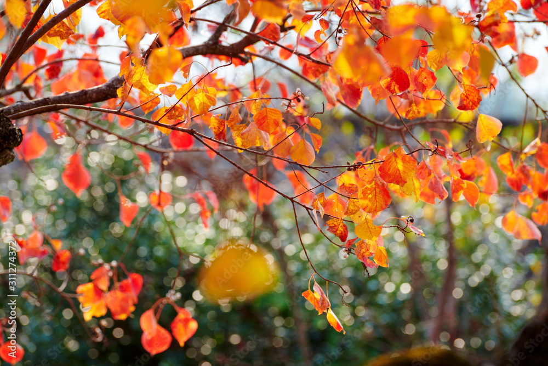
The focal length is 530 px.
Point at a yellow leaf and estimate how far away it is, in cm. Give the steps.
Pixel: (164, 64)
Edges: (152, 82), (174, 48)
Size in the image = √((174 - 152)² + (82 - 48)²) = 40 px
Actual size ≈ 5.0 cm
Distance = focal length × actual size / size in the image = 530 × 5.0 / 40 = 66.2 cm
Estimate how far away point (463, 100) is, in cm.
88.1
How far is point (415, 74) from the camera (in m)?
0.842
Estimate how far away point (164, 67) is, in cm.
63.9
